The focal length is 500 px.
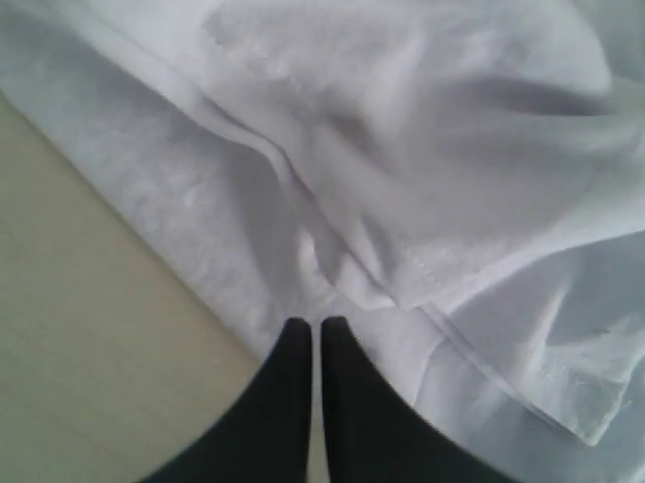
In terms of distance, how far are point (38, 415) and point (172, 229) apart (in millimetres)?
76

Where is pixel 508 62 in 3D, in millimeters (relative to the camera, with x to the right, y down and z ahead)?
(67, -57, 179)

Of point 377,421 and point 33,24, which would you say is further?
point 33,24

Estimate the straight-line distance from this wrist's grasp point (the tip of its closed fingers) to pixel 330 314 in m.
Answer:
0.059

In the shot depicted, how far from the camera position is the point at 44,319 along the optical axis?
0.532 feet

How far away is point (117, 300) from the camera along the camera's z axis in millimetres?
165

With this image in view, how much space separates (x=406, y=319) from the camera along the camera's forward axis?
18.8cm

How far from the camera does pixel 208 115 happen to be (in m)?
0.163

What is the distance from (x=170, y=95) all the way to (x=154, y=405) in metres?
0.106

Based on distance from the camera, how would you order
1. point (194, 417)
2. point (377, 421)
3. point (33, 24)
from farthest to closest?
point (194, 417) → point (33, 24) → point (377, 421)

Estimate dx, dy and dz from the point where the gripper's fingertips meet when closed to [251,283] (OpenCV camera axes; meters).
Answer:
(-0.026, -0.012, 0.053)

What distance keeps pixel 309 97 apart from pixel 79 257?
0.092 m

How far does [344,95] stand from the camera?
17.0cm

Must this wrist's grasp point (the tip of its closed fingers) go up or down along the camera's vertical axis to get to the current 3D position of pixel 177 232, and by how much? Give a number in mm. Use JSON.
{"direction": "up", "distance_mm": 30}

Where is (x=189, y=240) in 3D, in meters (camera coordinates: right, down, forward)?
(-0.044, 0.007, 0.167)

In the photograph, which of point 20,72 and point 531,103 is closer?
point 20,72

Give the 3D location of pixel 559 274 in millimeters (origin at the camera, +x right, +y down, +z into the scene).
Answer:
(95, 21, 198)

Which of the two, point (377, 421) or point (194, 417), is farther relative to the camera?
point (194, 417)

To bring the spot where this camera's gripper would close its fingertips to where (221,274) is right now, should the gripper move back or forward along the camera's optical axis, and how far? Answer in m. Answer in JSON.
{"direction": "forward", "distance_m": 0.051}

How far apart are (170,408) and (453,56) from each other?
159 millimetres

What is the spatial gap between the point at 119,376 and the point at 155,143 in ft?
0.263

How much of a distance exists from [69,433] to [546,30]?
8.52 inches

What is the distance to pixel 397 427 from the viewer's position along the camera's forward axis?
0.073 meters

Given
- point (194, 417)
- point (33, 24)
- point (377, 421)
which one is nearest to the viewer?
point (377, 421)

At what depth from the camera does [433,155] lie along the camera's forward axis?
7.02 inches

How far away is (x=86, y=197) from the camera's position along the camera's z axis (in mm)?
159

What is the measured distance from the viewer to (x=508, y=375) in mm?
193
